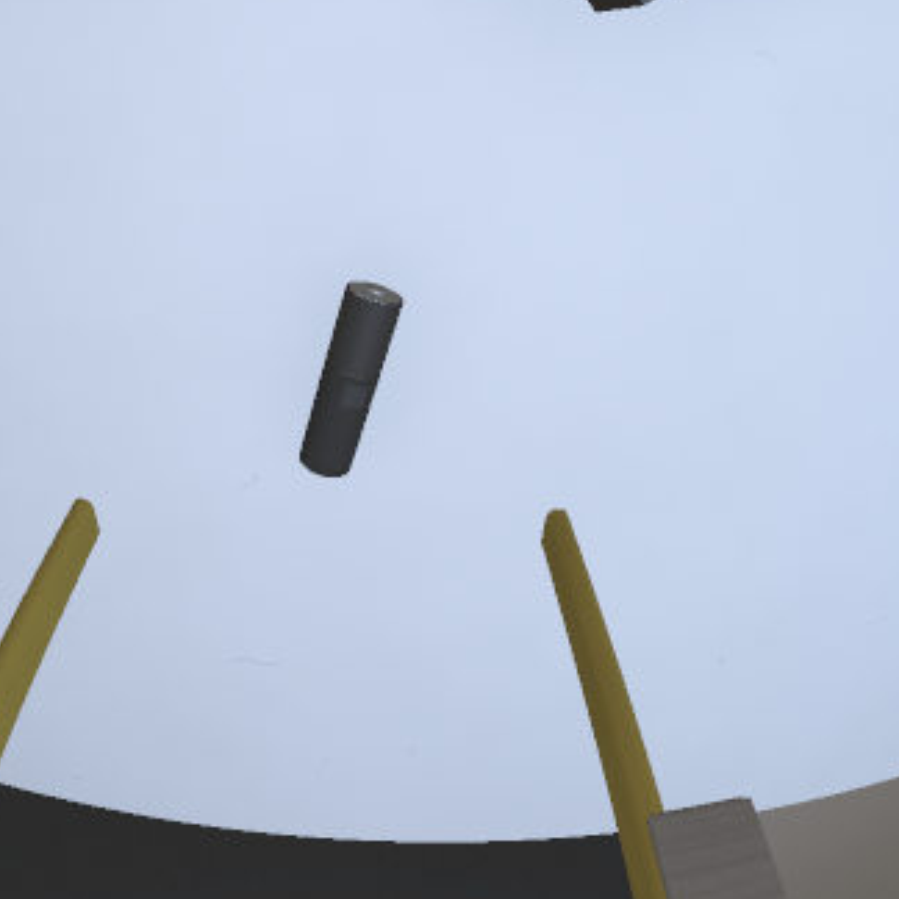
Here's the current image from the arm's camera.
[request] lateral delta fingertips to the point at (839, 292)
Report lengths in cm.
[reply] 14.7 cm to the right
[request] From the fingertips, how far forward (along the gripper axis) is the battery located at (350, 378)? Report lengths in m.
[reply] 0.049 m
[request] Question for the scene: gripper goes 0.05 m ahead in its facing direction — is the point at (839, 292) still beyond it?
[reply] Yep
